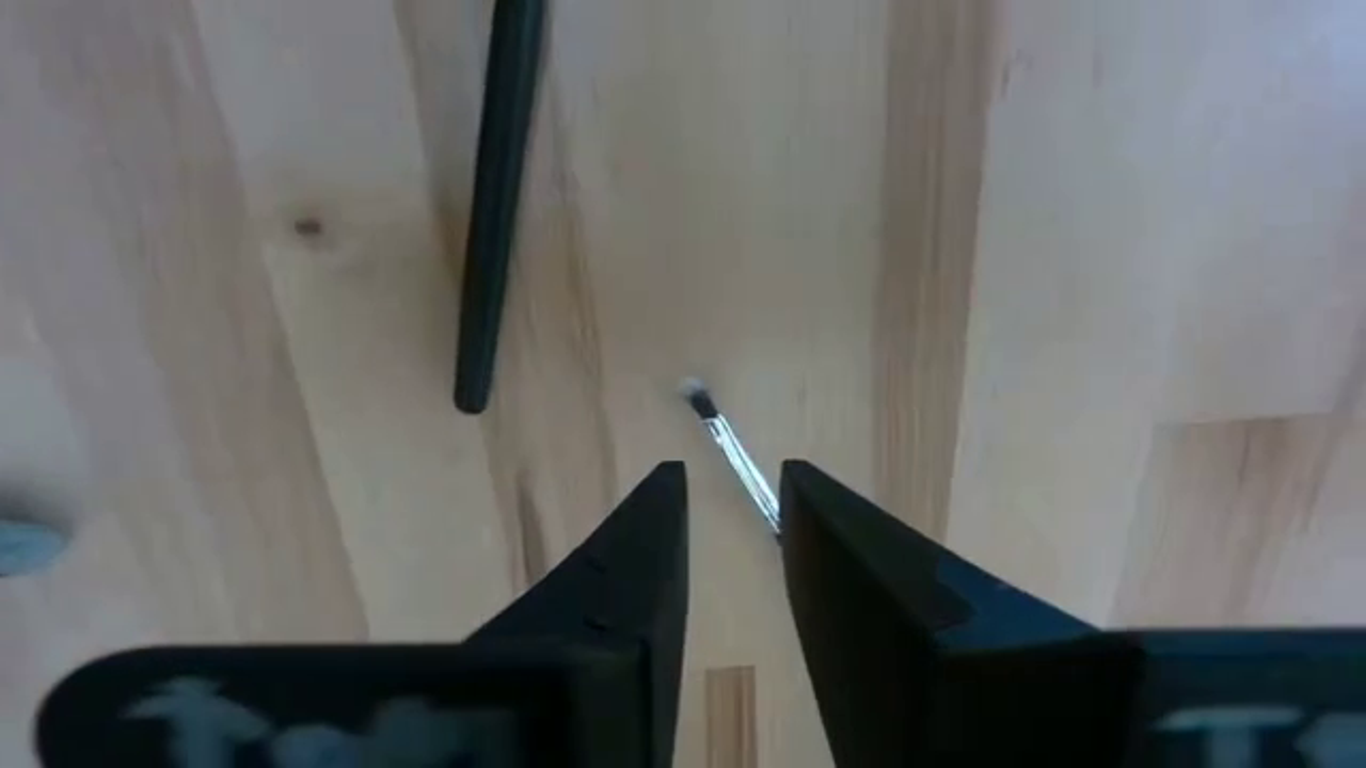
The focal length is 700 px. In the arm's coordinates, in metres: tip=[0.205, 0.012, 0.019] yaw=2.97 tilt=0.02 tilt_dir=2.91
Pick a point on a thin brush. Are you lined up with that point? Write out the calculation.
Thin brush: at (733, 461)
Going straight down, the gripper lands at: (728, 413)
Offset right in the picture ≈ 0.002 m
Offset up in the picture ≈ -0.011 m
Picture right, in the arm's axes = (cos(yaw), sin(yaw)) = (cos(2.97), sin(2.97)) = (-0.985, 0.171)
Picture up, in the arm's axes = (-sin(yaw), cos(yaw)) = (-0.171, -0.985)
Move = offset right × picture right + offset up × picture up = 0.002 × (-0.985, 0.171) + (-0.011) × (-0.171, -0.985) = (0.000, 0.011) m
Goal = tip + move = (0.205, 0.012) + (0.000, 0.011) = (0.205, 0.023) m
Distance to move = √(0.000² + 0.011²) = 0.011 m
Lined up (within 0.02 m)? 0.011 < 0.02, so yes
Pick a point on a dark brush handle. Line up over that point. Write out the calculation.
Dark brush handle: at (496, 203)
Going straight down, the gripper lands at: (728, 413)
Offset right in the picture ≈ -0.041 m
Offset up in the picture ≈ 0.042 m
Picture right, in the arm's axes = (cos(yaw), sin(yaw)) = (cos(2.97), sin(2.97)) = (-0.985, 0.171)
Picture up, in the arm's axes = (-sin(yaw), cos(yaw)) = (-0.171, -0.985)
Move = offset right × picture right + offset up × picture up = -0.041 × (-0.985, 0.171) + 0.042 × (-0.171, -0.985) = (0.033, -0.048) m
Goal = tip + move = (0.205, 0.012) + (0.033, -0.048) = (0.238, -0.036) m
Distance to move = √(0.033² + (-0.048)²) = 0.058 m
Already lined up (within 0.02 m)? 0.058 ≥ 0.02, so no
